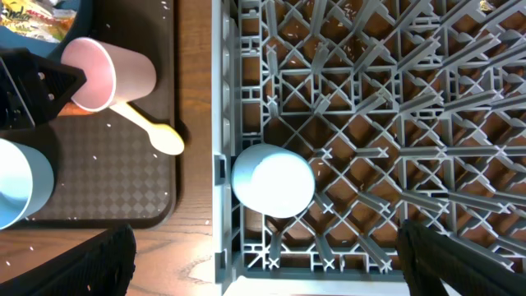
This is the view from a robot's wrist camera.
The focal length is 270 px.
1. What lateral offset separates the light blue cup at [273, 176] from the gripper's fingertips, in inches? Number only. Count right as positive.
0.4
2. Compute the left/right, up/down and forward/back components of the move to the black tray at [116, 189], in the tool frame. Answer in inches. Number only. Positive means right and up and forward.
[-8.0, -5.4, 9.5]
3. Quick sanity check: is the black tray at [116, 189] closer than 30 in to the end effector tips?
yes
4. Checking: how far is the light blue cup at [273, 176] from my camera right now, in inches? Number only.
8.9
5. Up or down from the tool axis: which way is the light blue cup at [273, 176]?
down
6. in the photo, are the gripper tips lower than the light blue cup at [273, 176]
yes
